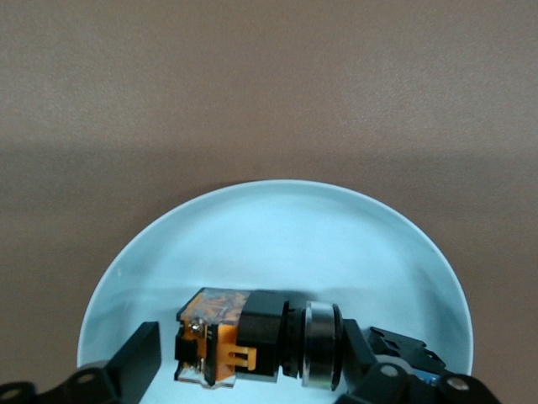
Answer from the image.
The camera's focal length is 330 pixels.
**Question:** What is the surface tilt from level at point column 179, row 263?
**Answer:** 6 degrees

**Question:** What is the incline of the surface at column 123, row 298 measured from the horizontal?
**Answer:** 39 degrees

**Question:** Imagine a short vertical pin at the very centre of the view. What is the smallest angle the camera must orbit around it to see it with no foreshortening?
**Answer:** 79 degrees

